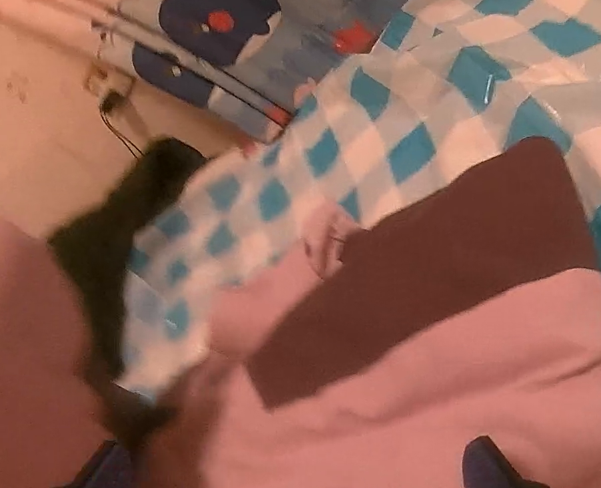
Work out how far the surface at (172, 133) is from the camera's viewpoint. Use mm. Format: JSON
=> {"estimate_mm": 1087}
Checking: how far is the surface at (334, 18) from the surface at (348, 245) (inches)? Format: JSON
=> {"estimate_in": 24.4}
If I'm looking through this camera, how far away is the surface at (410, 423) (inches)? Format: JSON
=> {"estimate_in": 7.2}
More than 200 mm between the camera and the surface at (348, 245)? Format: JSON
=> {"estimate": true}
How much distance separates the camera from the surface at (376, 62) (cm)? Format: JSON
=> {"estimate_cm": 46.1}
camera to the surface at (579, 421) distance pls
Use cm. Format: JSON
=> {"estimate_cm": 12.4}
